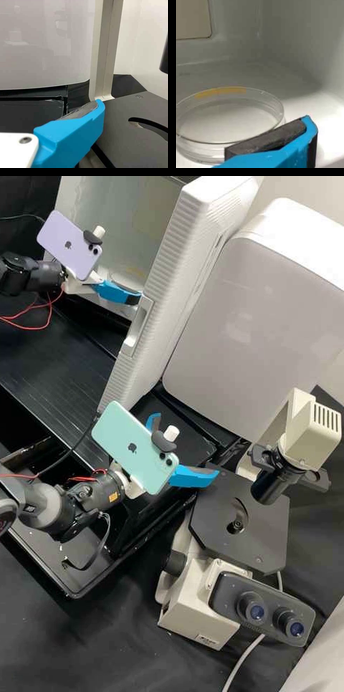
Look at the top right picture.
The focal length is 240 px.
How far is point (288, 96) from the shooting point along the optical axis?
11.43 inches

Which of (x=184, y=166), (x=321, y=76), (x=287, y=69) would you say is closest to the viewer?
(x=184, y=166)

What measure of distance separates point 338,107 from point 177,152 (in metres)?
0.165

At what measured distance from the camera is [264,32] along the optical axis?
42.4 cm

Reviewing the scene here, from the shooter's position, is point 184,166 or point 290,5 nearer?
point 184,166

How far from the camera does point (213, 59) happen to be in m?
0.420

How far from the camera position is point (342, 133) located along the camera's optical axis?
214 mm

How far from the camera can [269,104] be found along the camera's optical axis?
0.244m

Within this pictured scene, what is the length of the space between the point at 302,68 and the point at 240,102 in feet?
0.395

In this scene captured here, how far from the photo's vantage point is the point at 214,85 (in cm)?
33.0

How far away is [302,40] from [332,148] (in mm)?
175

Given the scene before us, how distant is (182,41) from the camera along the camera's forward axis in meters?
0.392

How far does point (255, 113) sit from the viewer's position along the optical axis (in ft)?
0.785

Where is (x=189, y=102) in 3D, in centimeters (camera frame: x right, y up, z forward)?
(-6.9, -1.8, 24.6)

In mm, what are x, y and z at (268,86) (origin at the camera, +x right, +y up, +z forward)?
(11, -4, 323)

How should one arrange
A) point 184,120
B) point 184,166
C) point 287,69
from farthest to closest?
point 287,69 → point 184,120 → point 184,166

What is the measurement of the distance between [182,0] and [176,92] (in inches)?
5.66

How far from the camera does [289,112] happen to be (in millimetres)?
256

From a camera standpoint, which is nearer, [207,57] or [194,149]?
[194,149]

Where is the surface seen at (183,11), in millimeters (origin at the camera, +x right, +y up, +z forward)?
(-112, 107, 377)

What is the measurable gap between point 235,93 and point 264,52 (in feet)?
0.618

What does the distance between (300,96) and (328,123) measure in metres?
0.067
